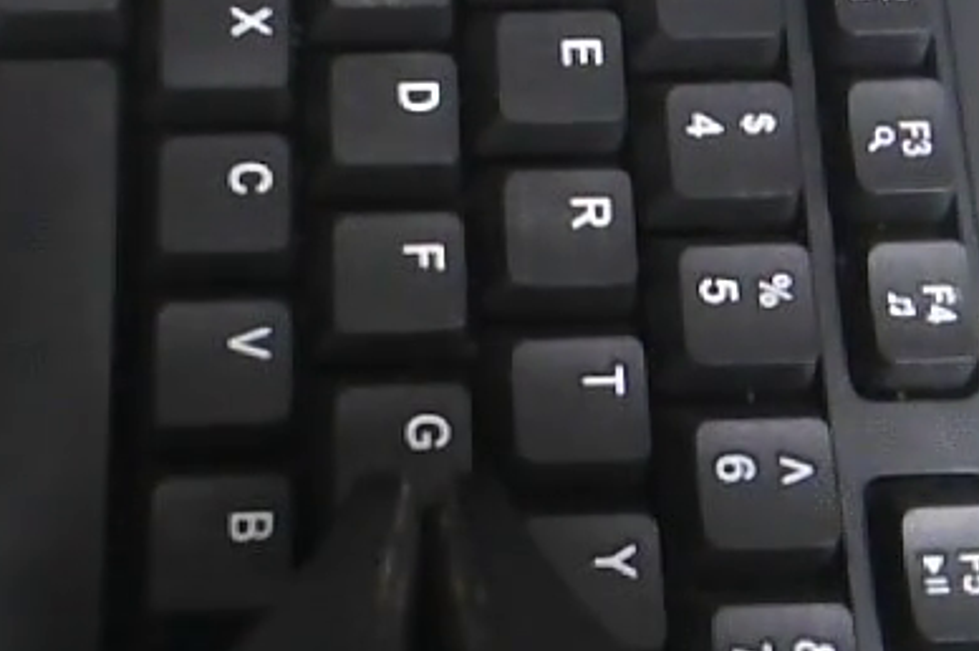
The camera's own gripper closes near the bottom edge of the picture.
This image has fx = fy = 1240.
Where does the keyboard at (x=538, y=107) sit laterally compared with the fingertips (cm)?
Answer:
Right 1.3 centimeters.
Estimate how much forward motion is left before the fingertips come level with the keyboard.
A) 3.8 centimeters
B) 2.3 centimeters
C) 0.9 centimeters
D) 1.4 centimeters
Answer:
A
